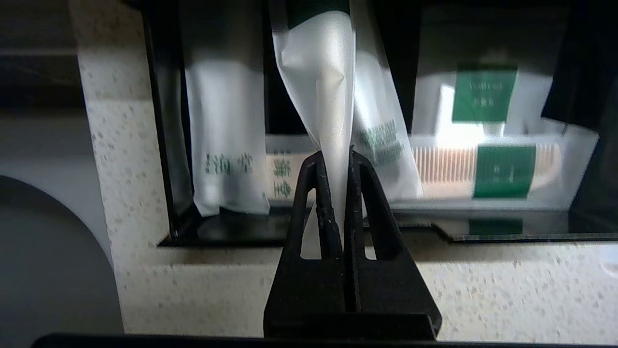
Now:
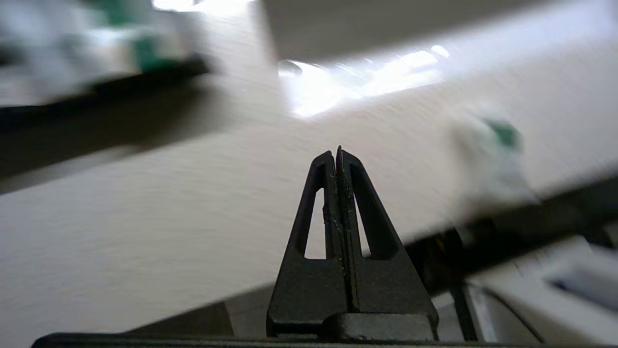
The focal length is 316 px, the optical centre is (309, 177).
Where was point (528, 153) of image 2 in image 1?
out of view
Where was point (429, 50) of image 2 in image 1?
out of view
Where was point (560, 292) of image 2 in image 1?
out of view
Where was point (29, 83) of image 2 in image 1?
hidden
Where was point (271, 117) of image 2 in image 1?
[582, 259]
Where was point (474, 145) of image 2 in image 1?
out of view
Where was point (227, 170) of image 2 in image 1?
[501, 305]
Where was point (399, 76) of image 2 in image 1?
out of view
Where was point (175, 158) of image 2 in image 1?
[448, 277]
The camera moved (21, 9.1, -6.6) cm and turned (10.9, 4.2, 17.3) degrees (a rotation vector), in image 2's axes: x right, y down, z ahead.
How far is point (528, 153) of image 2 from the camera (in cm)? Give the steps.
In image 1: out of view, so can't triangulate
Depth ≈ 30.1 cm
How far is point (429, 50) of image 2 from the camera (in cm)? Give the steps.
In image 1: out of view, so can't triangulate
Depth ≈ 45.3 cm
